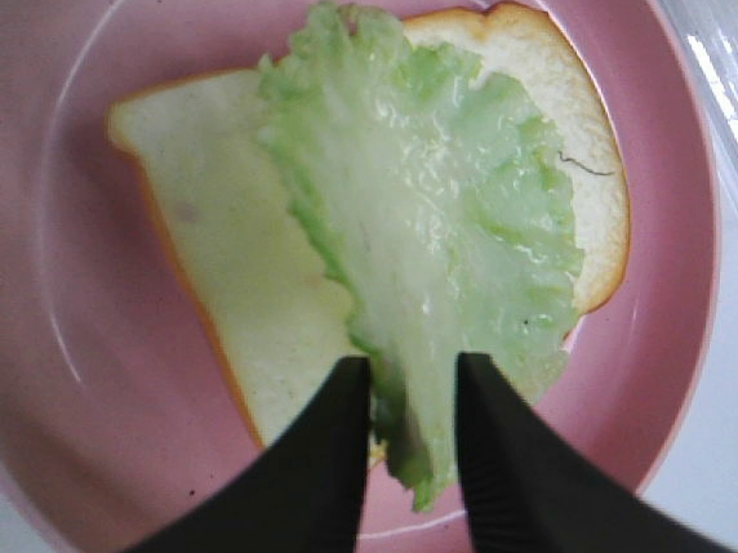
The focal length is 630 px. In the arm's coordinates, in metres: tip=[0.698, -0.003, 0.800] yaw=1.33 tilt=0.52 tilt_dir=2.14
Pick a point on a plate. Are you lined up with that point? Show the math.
Plate: at (121, 426)
Spot straight below the gripper: (410, 400)
Offset right in the image ≈ -0.050 m
Offset up in the image ≈ -0.014 m
Image right, in the arm's axes = (cos(yaw), sin(yaw)) = (cos(1.33), sin(1.33)) = (0.238, 0.971)
Image up, in the arm's axes = (-sin(yaw), cos(yaw)) = (-0.971, 0.238)
Move = offset right × image right + offset up × image up = -0.050 × (0.238, 0.971) + (-0.014) × (-0.971, 0.238) = (0.002, -0.052) m
New position = tip + move = (0.698, -0.003) + (0.002, -0.052) = (0.700, -0.055) m
Length of the move = √(0.002² + (-0.052)²) = 0.052 m
Lined up (within 0.02 m)? 0.052 ≥ 0.02, so no
